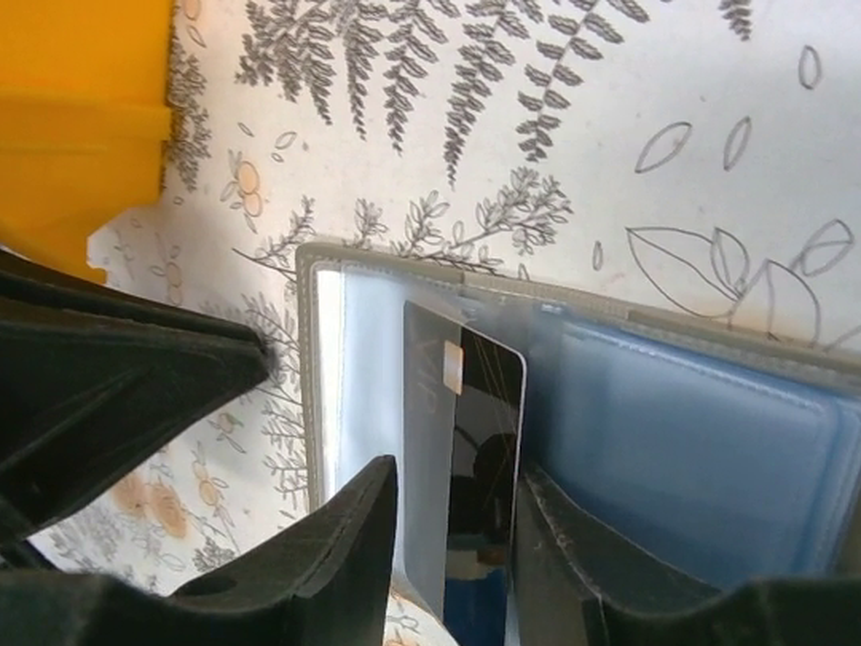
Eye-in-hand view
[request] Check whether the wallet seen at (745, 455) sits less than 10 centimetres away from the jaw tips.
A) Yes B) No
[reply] A
